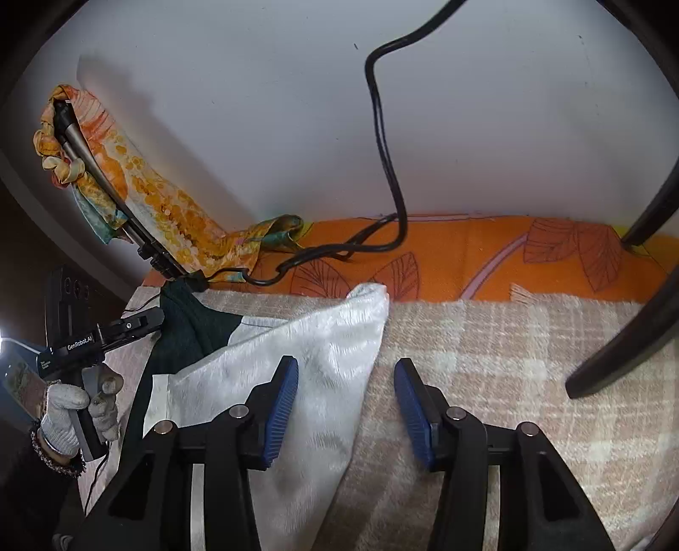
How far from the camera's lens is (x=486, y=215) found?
159 mm

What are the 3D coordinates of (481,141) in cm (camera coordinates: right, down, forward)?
(8.6, -9.2, 12.3)

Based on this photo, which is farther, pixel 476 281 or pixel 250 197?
pixel 250 197

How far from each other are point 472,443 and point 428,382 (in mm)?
53

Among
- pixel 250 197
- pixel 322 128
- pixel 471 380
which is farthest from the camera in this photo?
pixel 250 197

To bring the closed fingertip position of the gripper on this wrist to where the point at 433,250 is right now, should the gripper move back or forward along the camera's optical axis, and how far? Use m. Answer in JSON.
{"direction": "forward", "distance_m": 0.031}

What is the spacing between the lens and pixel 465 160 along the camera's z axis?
5.48 inches

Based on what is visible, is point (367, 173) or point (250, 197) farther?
point (250, 197)

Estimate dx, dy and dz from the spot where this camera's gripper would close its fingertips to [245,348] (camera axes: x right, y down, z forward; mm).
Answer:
(-63, 1, 30)

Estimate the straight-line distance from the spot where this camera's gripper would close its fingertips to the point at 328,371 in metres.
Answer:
0.009

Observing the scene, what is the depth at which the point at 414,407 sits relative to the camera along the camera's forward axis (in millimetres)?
86

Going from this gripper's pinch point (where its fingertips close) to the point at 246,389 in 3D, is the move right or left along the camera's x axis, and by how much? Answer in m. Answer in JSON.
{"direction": "left", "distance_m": 0.059}

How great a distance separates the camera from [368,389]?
0.12m

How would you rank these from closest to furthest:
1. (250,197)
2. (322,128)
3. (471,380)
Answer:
1. (471,380)
2. (322,128)
3. (250,197)

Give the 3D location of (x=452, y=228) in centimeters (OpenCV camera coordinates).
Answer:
(7.6, -4.3, 16.3)

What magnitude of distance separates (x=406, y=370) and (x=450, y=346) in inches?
1.13

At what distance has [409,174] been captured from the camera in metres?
0.17

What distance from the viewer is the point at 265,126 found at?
0.16m

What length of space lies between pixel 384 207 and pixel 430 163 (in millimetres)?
54

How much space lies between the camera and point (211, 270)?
266 millimetres

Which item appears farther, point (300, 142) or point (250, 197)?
point (250, 197)

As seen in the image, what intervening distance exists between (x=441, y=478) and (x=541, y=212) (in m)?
0.17

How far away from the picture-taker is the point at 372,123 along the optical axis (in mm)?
142

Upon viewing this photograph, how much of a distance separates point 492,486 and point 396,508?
0.04 metres

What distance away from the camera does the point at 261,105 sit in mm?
147

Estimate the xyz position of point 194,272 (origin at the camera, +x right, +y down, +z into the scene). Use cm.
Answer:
(-16.5, -2.1, 26.1)

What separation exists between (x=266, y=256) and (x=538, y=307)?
0.22 metres
